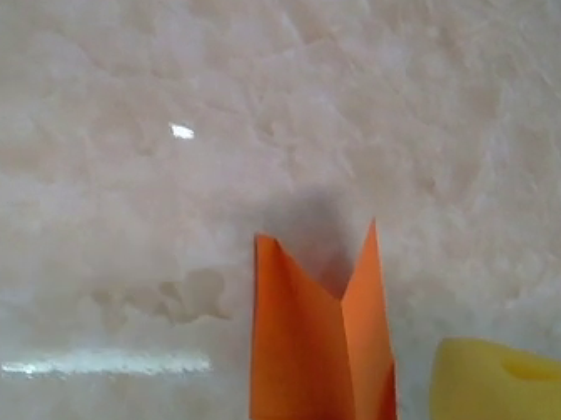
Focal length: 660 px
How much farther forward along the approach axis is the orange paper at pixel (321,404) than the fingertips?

6.9 inches

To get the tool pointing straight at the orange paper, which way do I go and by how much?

Right: 2.3 inches; down: 8.2 inches

